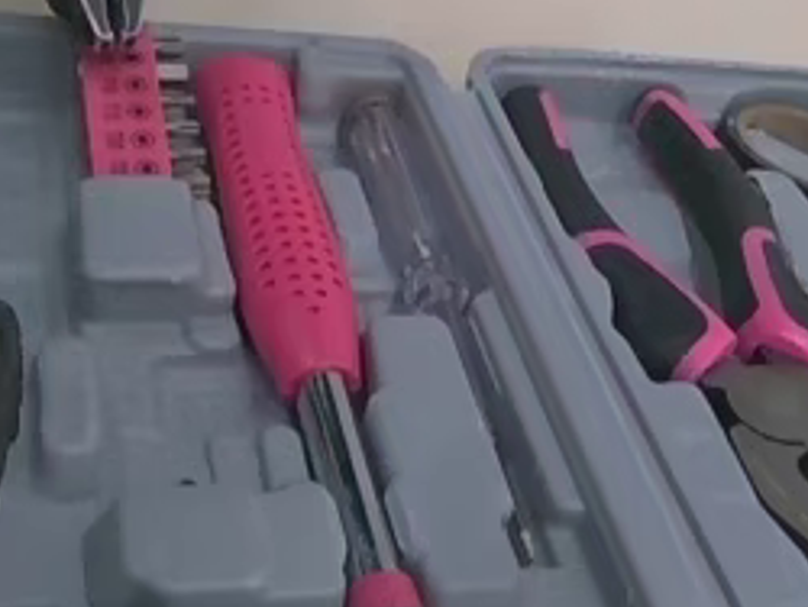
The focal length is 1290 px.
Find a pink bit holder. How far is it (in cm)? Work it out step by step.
Position in the image: (121, 114)
Edge pixels: (83, 115), (163, 103)
Size in pixels = √((163 − 83)² + (115 − 103)²) = 81 px
True size ≈ 1.7 cm
Depth = focal length × true size ÷ size in pixels = 1290 × 1.7 ÷ 81 = 27.1 cm
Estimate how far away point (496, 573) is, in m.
0.195
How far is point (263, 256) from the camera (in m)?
0.244
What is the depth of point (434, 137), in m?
0.286
